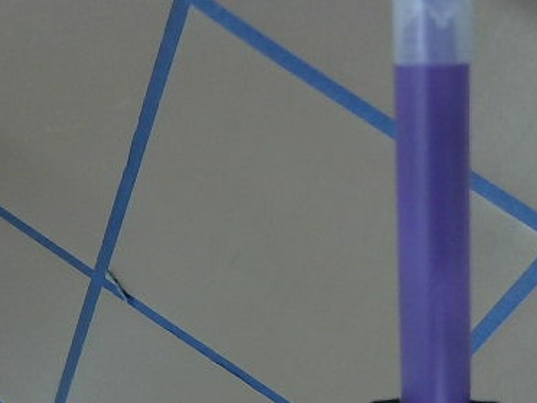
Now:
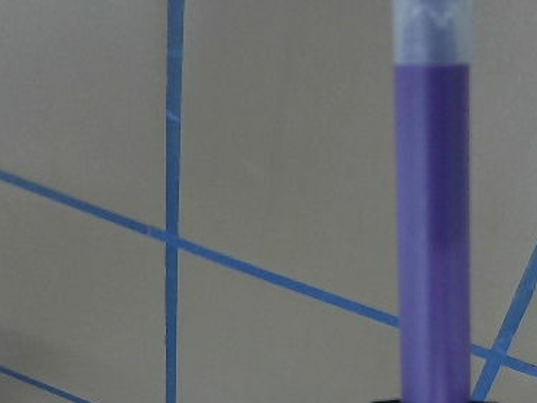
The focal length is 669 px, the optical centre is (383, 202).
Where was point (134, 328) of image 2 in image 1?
[95, 116]
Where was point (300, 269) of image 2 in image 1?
[347, 67]
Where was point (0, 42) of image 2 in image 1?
out of view
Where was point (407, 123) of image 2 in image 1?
moved
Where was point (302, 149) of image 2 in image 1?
out of view
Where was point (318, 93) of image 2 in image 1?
out of view
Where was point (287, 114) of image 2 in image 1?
out of view
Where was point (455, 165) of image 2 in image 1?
moved
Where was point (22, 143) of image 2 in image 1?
out of view
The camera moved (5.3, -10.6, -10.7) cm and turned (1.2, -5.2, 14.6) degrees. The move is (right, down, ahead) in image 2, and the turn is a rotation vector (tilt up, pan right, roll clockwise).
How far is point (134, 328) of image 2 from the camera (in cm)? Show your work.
Same point in image 1: (95, 116)
Lens distortion: small
With the camera's turn undone = (95, 116) rotated by (-1.2, 5.2, -14.6) degrees = (154, 198)
Disparity in y = 198 - 328 = -130 px
Pixels from centre = 198 - 202 = -4 px
Depth = (focal length * move down - pixels from centre * move ahead) / disparity = (669 * (-10.6) - (-4) * (-10.7)) / (-130) = (-7091.4 - 42.8) / (-130) = -7134.2 / (-130) = 54.9 cm
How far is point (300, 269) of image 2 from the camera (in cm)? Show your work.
Same point in image 1: (347, 67)
Lens distortion: small
With the camera's turn undone = (347, 67) rotated by (-1.2, 5.2, -14.6) degrees = (376, 87)
Disparity in y = 87 - 269 = -182 px
Pixels from centre = 87 - 202 = -115 px
Depth = (focal length * move down - pixels from centre * move ahead) / disparity = (669 * (-10.6) - (-115) * (-10.7)) / (-182) = (-7091.4 - 1230.5) / (-182) = -8321.9 / (-182) = 45.7 cm
